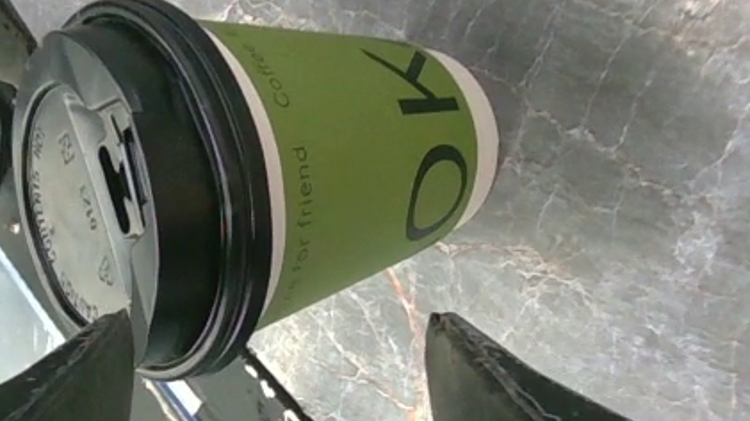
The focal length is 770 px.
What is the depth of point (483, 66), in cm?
22.7
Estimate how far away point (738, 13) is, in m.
0.174
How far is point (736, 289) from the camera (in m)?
0.186
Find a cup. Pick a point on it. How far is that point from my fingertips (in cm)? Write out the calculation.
Where the fingertips would meet: at (278, 328), depth ≈ 15.0 cm
Cup: at (250, 159), depth ≈ 14.9 cm
Ahead = object depth - fingertip depth = 14.9 - 15.0 = -0.1 cm
Right of the fingertips ≈ -0.5 cm
Down from the fingertips ≈ -3.3 cm
Straight-line distance = √(ahead² + right² + down²) = √((-0.1)² + (-0.5)² + (-3.3)²) = 3.3 cm
